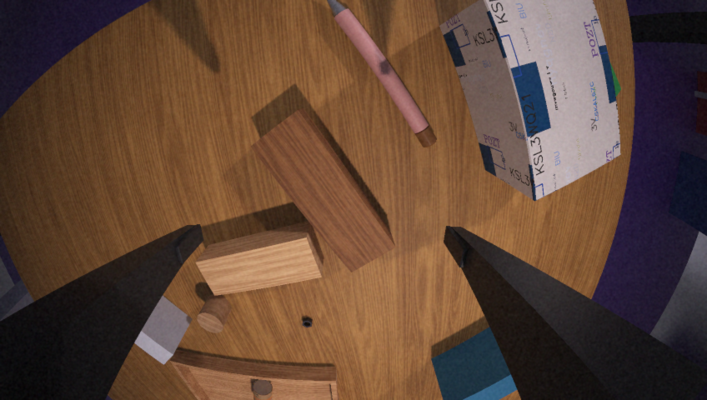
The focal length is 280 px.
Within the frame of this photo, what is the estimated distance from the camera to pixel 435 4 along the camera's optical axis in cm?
16.2

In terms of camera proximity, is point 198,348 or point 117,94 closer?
point 117,94

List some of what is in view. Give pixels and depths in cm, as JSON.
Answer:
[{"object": "box", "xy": [536, 89], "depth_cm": 11.9}, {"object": "nut", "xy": [308, 323], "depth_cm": 26.0}, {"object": "cylinder", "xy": [214, 313], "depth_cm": 22.4}, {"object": "block", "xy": [324, 190], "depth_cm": 18.4}, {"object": "marker", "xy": [383, 72], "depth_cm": 17.0}]

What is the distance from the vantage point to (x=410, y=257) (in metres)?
0.24

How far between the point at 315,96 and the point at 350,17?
0.06 m

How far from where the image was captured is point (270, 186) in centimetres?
20.8

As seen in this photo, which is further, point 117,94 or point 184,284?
point 184,284

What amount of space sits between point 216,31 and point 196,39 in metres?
0.02

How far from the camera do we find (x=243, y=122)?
0.622ft

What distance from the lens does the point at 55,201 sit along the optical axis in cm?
20.2

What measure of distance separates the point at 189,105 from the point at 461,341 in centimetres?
36.8

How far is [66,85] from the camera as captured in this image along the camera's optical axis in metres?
0.16

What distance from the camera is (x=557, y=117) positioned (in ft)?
0.41

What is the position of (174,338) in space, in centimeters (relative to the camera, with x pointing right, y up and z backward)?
(-18.7, -14.6, -22.4)

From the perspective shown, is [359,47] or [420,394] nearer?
[359,47]

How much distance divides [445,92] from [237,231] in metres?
0.20

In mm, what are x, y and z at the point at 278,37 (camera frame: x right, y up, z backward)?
(-53, 115, -168)

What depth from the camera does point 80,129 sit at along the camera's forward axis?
0.18 metres
